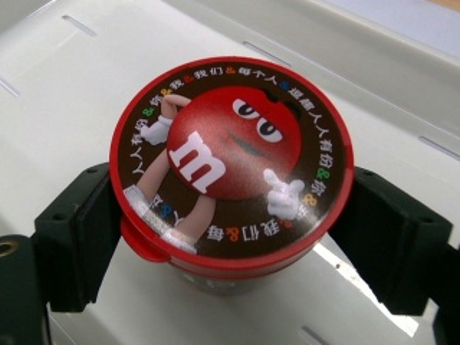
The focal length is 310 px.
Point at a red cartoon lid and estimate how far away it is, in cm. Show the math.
Position in the image: (230, 154)
Edges: (112, 179), (351, 155)
Size in pixels = √((351 − 112)² + (179 − 155)²) = 240 px
True size ≈ 6.2 cm
Distance = focal length × true size / size in pixels = 310 × 6.2 / 240 = 8.0 cm
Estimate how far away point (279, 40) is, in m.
0.19
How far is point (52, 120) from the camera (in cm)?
18.0
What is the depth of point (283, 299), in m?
0.13
